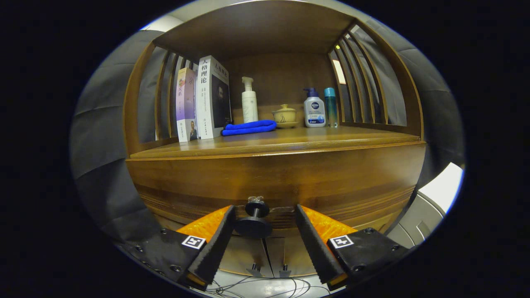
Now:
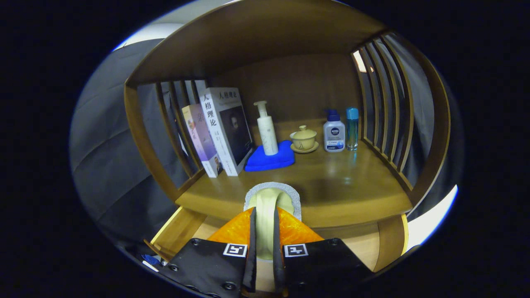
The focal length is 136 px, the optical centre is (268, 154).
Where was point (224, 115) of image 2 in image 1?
[214, 80]
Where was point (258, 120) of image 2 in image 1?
[243, 93]
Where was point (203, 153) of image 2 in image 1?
[182, 111]
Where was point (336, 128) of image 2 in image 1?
[316, 102]
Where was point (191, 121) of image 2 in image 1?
[183, 79]
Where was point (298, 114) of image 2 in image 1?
[279, 99]
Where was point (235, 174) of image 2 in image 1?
[210, 135]
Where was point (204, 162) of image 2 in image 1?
[180, 121]
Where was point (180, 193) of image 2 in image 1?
[141, 149]
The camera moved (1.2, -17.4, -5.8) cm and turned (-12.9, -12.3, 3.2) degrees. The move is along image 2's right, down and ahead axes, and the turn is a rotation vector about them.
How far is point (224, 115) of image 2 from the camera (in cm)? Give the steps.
Same point in image 1: (214, 80)
Lens distortion: too large to triangulate
Depth ≈ 32.3 cm
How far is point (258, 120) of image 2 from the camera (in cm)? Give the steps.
Same point in image 1: (243, 93)
Lens distortion: too large to triangulate
Depth ≈ 37.8 cm
